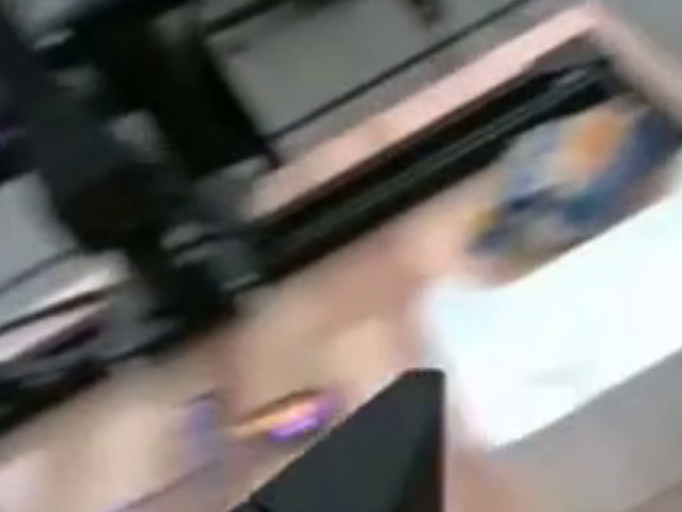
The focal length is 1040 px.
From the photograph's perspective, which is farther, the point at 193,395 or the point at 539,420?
the point at 193,395

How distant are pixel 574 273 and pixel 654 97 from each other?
22.7cm

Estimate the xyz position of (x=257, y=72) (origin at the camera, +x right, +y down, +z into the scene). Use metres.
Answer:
(-0.260, -0.607, 3.491)

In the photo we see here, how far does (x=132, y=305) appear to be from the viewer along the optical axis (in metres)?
0.841

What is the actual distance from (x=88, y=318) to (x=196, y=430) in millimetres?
202

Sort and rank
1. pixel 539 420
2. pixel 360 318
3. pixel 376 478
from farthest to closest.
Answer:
pixel 360 318
pixel 539 420
pixel 376 478

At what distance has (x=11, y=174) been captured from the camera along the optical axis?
4.137 ft

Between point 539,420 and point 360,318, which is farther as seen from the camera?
point 360,318

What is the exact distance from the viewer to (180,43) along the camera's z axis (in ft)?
4.050

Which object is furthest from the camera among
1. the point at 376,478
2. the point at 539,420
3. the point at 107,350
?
the point at 107,350

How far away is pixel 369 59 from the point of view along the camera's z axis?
124.22 inches

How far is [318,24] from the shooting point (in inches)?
140.93

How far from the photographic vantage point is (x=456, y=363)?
511 mm

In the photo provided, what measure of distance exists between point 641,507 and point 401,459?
0.430 m

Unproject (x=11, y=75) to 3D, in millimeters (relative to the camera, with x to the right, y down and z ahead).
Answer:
(-214, -120, 721)

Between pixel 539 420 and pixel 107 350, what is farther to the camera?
pixel 107 350

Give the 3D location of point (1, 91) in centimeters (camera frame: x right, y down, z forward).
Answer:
(-22.2, -11.0, 72.7)

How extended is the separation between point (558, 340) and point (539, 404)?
3.80 inches

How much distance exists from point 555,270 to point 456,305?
58 mm

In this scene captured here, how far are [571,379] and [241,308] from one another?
0.392 metres

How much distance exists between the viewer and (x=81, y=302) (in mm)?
941

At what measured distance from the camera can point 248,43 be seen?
3.746 m

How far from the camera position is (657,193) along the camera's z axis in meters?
0.639
